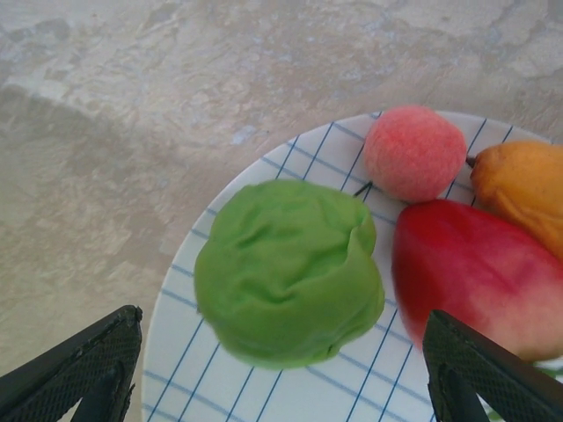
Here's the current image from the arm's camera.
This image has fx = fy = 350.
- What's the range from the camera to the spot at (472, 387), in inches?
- Close to 2.9 in.
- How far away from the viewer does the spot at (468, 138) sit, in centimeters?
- 17.1 cm from the camera.
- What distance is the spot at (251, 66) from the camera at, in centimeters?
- It's about 20.1 cm away.
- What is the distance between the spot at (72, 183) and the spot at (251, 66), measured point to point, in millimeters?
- ~122 mm
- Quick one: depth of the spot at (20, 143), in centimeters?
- 20.3 cm.
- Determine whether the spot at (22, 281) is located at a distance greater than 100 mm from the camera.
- yep
